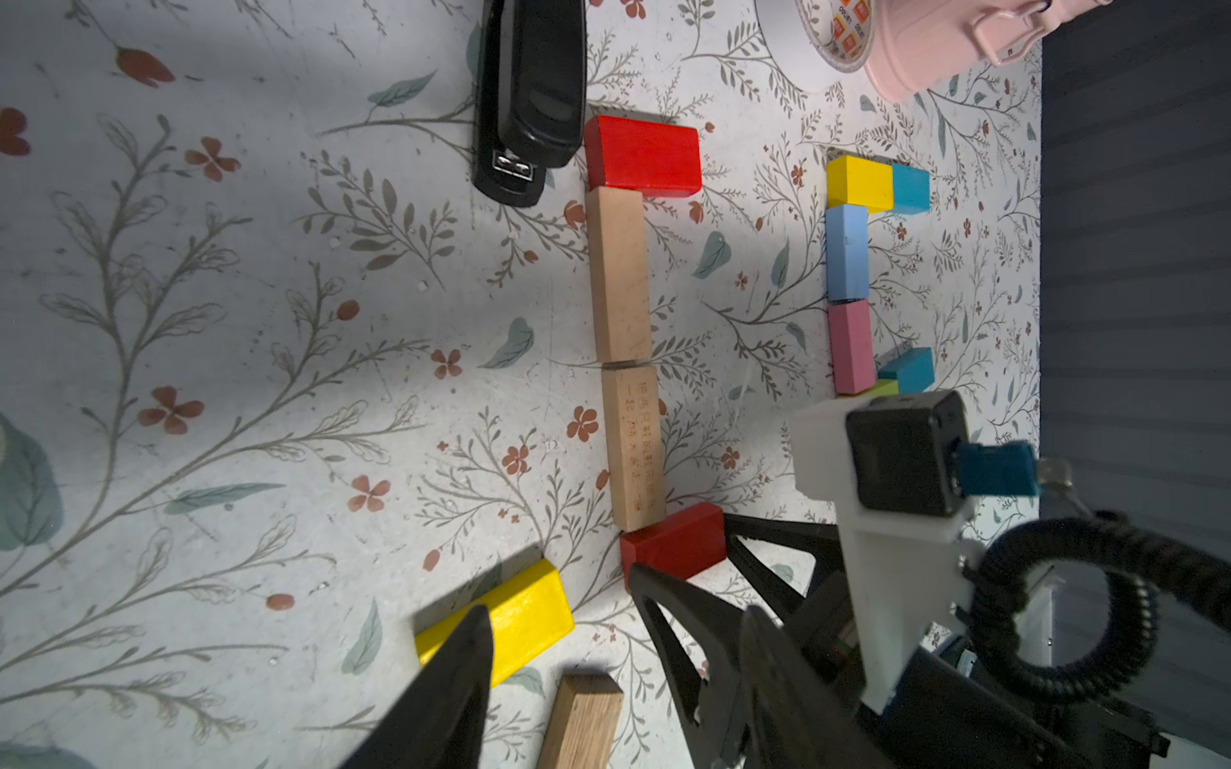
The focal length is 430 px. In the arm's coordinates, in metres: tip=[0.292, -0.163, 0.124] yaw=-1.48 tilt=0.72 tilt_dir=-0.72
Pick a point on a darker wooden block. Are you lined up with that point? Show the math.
Darker wooden block: pixel (579, 719)
Spot straight below the gripper: (482, 510)
Error right in the image: about 0.042 m
Error up in the image: about -0.095 m
Image right, in the arm's axes = (cos(yaw), sin(yaw)) = (cos(-1.48), sin(-1.48)) = (0.091, -0.996)
Image up, in the arm's axes = (-sin(yaw), cos(yaw)) = (0.996, 0.091)
Move = error right * image right + error up * image up = 0.042 * (0.091, -0.996) + (-0.095) * (0.996, 0.091) = (-0.091, -0.050) m
Target = tip + move = (0.292, -0.163) + (-0.091, -0.050) = (0.201, -0.213) m
Distance to move = sqrt((-0.091)^2 + (-0.050)^2) = 0.104 m
Lined up (within 0.02 m)? 0.104 >= 0.02, so no
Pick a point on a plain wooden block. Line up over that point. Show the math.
Plain wooden block: pixel (619, 273)
Spot straight below the gripper: (482, 510)
Error right in the image: about 0.059 m
Error up in the image: about 0.099 m
Image right, in the arm's axes = (cos(yaw), sin(yaw)) = (cos(-1.48), sin(-1.48)) = (0.091, -0.996)
Image up, in the arm's axes = (-sin(yaw), cos(yaw)) = (0.996, 0.091)
Move = error right * image right + error up * image up = 0.059 * (0.091, -0.996) + 0.099 * (0.996, 0.091) = (0.104, -0.050) m
Target = tip + move = (0.292, -0.163) + (0.104, -0.050) = (0.396, -0.213) m
Distance to move = sqrt(0.104^2 + (-0.050)^2) = 0.115 m
Lined up before moving (within 0.02 m)? 0.115 >= 0.02, so no
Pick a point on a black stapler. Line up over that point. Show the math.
Black stapler: pixel (529, 99)
Spot straight below the gripper: (482, 510)
Error right in the image: about 0.003 m
Error up in the image: about 0.139 m
Image right, in the arm's axes = (cos(yaw), sin(yaw)) = (cos(-1.48), sin(-1.48)) = (0.091, -0.996)
Image up, in the arm's axes = (-sin(yaw), cos(yaw)) = (0.996, 0.091)
Move = error right * image right + error up * image up = 0.003 * (0.091, -0.996) + 0.139 * (0.996, 0.091) = (0.139, 0.010) m
Target = tip + move = (0.292, -0.163) + (0.139, 0.010) = (0.431, -0.153) m
Distance to move = sqrt(0.139^2 + 0.010^2) = 0.139 m
Lined up before moving (within 0.02 m)? 0.139 >= 0.02, so no
